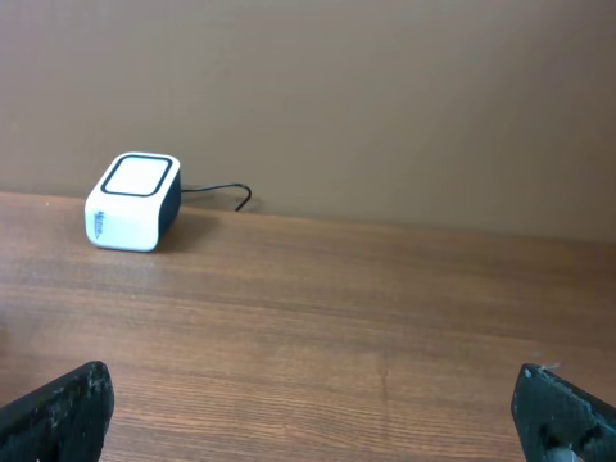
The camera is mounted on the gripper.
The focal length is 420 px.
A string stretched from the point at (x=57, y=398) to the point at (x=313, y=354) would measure thirty-one centimetres.
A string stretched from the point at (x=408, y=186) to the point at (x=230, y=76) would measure thirty centimetres.
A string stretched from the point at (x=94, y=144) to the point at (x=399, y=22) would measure forty-seven centimetres.
